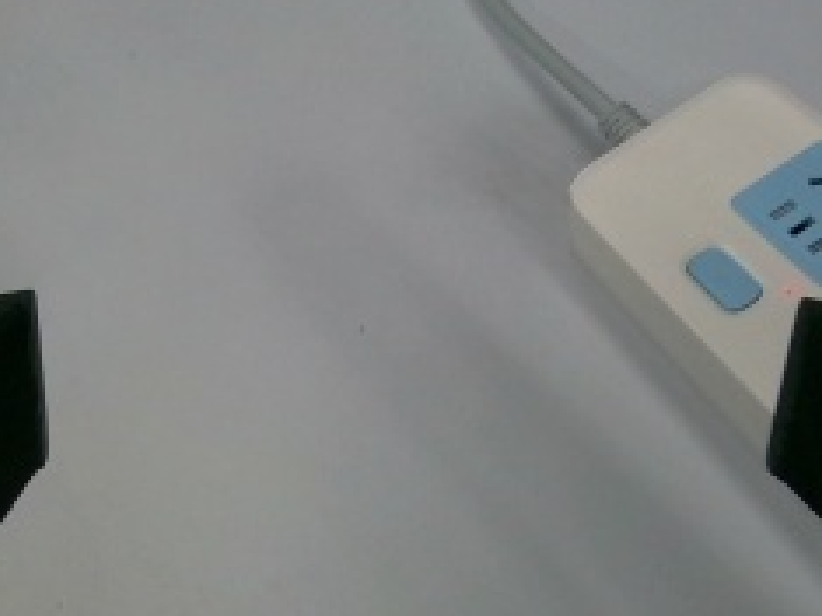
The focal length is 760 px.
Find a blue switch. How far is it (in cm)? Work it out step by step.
Position in the image: (722, 278)
Endpoints: (696, 252), (750, 306)
Size in pixels = √((750 - 696)² + (306 - 252)²) = 76 px
Actual size ≈ 1.9 cm
Depth = focal length · actual size / size in pixels = 760 · 1.9 / 76 = 19.0 cm
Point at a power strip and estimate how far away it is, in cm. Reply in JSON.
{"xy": [795, 250], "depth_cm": 19.5}
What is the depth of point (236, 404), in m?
0.25
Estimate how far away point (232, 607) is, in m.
0.22
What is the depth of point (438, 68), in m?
0.29
